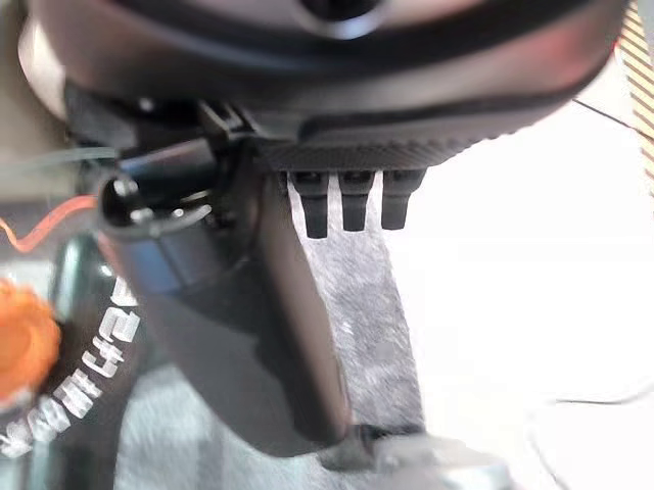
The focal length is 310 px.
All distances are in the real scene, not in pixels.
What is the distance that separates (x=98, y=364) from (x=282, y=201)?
0.293m

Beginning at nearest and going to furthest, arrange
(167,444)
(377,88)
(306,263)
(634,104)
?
(377,88) → (306,263) → (167,444) → (634,104)

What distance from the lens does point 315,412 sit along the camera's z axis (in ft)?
0.280

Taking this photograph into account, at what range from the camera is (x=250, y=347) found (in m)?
0.065

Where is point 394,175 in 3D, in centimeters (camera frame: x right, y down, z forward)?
(2.6, -3.0, 11.4)

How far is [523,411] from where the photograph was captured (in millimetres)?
518

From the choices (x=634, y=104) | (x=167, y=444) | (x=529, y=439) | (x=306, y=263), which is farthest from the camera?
(x=634, y=104)

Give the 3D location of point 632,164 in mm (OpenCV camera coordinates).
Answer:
(695, -203, 685)

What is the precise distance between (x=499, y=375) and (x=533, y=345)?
8.8cm

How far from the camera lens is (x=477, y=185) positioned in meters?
0.686

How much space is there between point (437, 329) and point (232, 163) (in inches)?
23.80

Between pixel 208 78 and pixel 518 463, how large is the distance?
65.7 cm

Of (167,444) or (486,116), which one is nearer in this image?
(486,116)

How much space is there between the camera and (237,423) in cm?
7.9

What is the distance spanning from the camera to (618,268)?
605 millimetres

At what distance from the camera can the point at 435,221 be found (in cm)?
66.1

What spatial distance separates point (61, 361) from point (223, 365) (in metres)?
0.302

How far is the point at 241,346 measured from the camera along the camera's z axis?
0.064 meters

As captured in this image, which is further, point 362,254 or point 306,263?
point 362,254

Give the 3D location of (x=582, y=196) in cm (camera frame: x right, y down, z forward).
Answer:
(56.1, -12.7, 66.5)

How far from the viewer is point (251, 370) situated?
0.225ft

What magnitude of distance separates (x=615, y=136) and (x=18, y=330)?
109.3cm
